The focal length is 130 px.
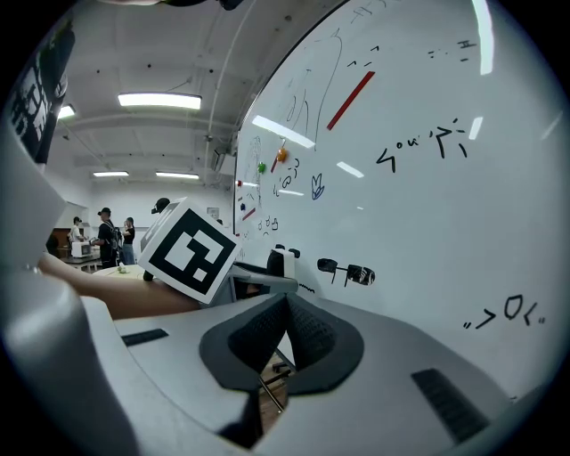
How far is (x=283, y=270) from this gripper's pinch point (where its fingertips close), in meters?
0.089

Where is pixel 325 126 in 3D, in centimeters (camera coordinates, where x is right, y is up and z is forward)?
(5.9, 15.4, 17.0)

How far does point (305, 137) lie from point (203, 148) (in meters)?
3.840

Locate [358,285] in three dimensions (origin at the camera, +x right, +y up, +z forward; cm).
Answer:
(8.1, -6.5, 13.4)

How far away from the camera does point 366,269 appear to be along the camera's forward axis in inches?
5.05

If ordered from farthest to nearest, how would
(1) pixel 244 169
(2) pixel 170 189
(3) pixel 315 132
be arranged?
(2) pixel 170 189 → (1) pixel 244 169 → (3) pixel 315 132

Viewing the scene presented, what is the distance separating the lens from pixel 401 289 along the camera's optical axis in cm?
9.7

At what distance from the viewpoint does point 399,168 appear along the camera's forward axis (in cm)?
9.9

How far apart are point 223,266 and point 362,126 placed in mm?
211

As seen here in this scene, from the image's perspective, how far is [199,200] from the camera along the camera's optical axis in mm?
4066

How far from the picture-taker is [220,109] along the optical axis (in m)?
1.788

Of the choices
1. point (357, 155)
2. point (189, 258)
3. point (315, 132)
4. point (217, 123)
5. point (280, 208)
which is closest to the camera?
point (189, 258)

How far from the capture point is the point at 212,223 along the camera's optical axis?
10.3 cm

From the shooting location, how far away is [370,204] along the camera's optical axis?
0.127 metres

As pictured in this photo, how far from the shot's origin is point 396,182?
103mm

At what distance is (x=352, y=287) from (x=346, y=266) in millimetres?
25

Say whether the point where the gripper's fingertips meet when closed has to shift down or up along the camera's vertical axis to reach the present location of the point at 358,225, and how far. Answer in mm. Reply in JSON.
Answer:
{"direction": "up", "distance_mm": 55}

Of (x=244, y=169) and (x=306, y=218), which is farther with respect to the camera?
(x=244, y=169)

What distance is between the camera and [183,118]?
1.760 m

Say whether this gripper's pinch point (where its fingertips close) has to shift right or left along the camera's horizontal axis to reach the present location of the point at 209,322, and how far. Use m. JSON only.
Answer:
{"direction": "left", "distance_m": 0.034}

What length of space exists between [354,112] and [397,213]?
138 millimetres

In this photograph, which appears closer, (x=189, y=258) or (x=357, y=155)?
(x=189, y=258)

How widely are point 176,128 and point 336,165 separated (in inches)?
139.87

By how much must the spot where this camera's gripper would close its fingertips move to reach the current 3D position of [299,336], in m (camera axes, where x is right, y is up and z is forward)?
(0.016, -0.024, -0.026)

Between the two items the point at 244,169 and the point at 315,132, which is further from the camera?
the point at 244,169

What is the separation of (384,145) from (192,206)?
18.9 centimetres

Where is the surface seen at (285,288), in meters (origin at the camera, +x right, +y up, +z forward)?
(-0.002, -0.081, 0.171)
